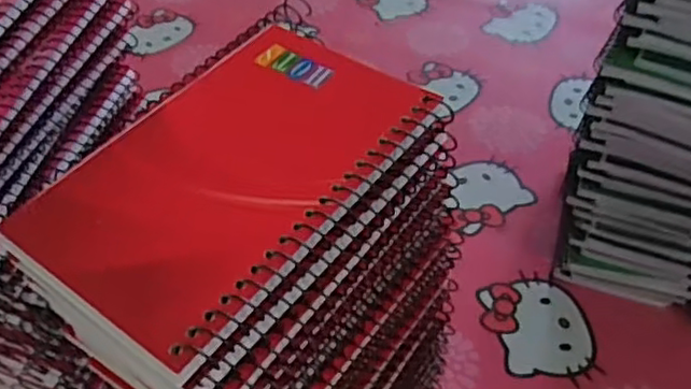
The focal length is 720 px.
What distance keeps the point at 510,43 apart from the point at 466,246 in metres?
0.282

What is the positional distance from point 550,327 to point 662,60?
20.6 centimetres

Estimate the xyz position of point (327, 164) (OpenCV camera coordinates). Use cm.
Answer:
(-0.6, -1.0, 23.3)

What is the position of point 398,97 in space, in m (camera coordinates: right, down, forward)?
(0.019, -0.034, 0.253)

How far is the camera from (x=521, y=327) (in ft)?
1.688

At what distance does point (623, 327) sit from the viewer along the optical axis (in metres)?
0.511

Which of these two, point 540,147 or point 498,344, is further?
point 540,147

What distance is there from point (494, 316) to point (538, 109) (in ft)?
0.758

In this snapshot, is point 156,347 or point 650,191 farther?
point 650,191

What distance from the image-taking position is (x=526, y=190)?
0.601 m

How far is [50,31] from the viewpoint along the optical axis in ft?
1.063

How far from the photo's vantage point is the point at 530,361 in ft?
1.622

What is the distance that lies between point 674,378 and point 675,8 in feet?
0.820

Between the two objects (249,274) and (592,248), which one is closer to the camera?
(249,274)

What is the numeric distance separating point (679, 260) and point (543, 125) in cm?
19.9

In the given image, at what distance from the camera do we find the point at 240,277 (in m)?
0.206

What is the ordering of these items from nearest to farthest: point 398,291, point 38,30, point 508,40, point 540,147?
1. point 398,291
2. point 38,30
3. point 540,147
4. point 508,40

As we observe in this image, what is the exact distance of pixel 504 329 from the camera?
514mm

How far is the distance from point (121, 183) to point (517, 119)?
1.607 ft

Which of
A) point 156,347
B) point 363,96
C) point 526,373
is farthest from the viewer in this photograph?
point 526,373

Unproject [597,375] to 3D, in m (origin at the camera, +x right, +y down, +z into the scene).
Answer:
(0.171, 0.123, 0.487)

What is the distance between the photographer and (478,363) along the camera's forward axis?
1.626 ft

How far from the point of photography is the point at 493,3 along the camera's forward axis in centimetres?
79.7
